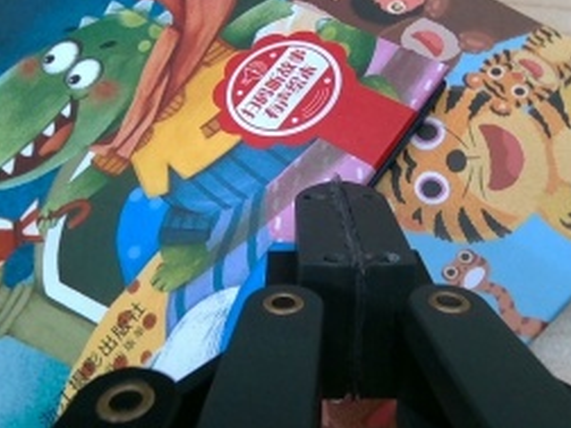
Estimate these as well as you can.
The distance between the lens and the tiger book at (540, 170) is 11.0 centimetres.
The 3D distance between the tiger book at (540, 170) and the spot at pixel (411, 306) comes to 6.2 centimetres.
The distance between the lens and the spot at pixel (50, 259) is 10.7 centimetres.
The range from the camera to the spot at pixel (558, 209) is 10.6 centimetres.
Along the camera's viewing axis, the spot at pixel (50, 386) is 9.4 centimetres out.
